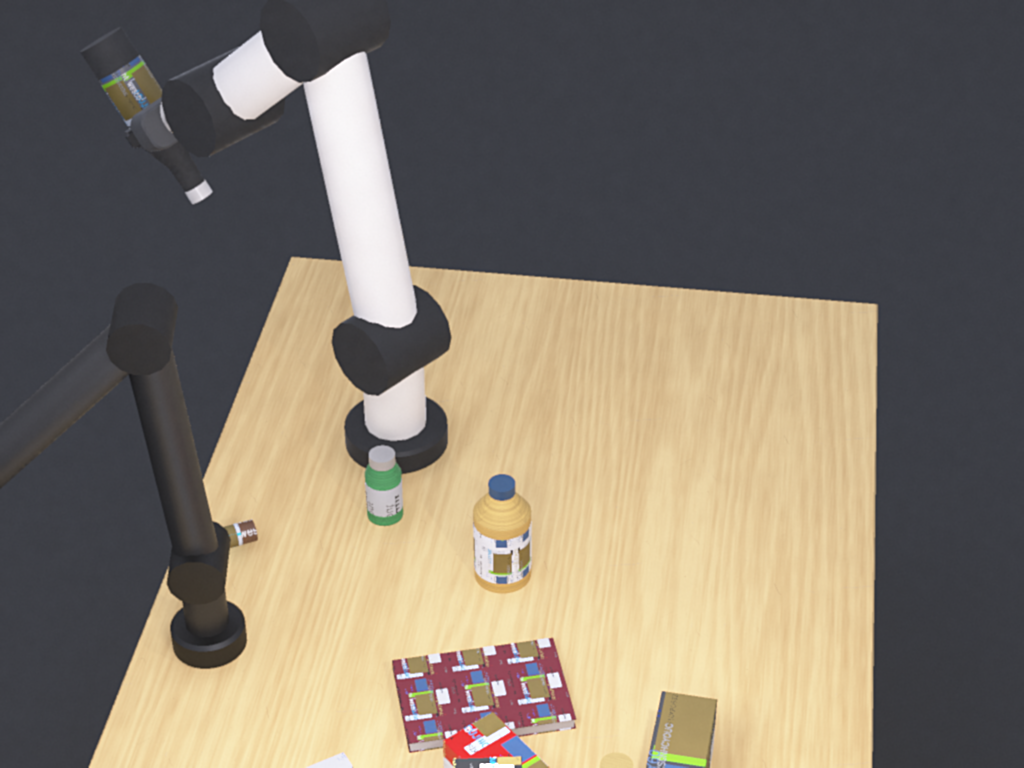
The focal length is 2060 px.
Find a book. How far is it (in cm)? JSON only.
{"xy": [483, 690], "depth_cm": 218.2}
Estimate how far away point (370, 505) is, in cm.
239.4
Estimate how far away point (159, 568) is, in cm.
323.0
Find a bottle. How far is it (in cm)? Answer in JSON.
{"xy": [502, 537], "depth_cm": 226.4}
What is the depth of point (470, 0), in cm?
468.0
